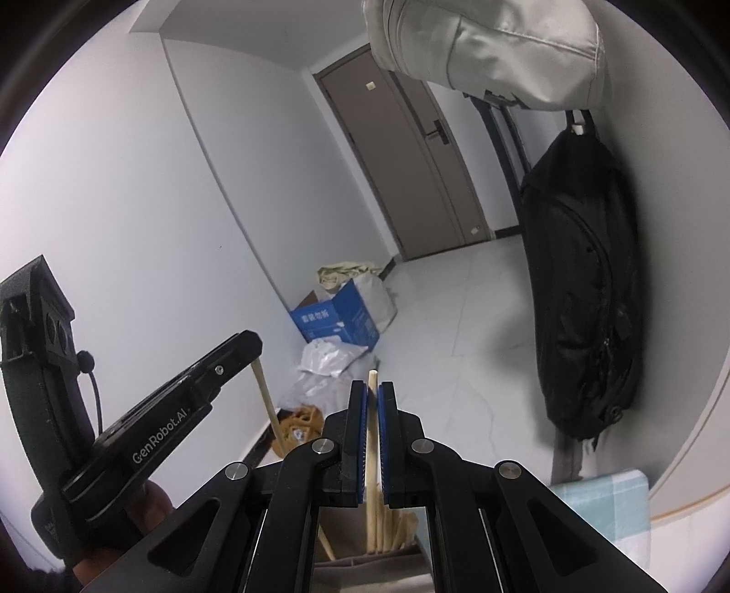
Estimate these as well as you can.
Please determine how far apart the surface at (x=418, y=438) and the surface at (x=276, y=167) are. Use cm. 176.6
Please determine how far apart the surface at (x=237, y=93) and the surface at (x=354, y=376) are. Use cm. 181.2
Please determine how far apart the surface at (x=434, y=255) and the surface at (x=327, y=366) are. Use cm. 157.8
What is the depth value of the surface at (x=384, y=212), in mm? 2368
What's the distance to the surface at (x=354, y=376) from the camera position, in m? 1.179
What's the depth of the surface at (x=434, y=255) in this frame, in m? 2.401
